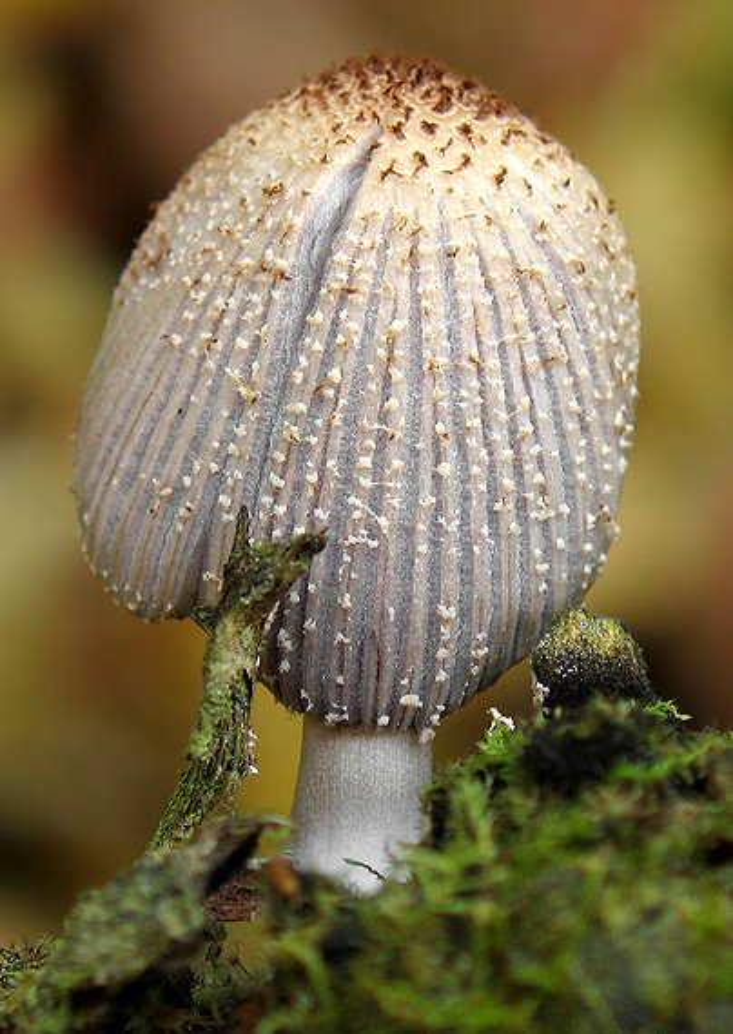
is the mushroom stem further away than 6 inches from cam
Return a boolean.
False
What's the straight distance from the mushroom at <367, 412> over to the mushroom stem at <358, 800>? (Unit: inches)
0.7
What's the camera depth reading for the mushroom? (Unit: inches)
2.6
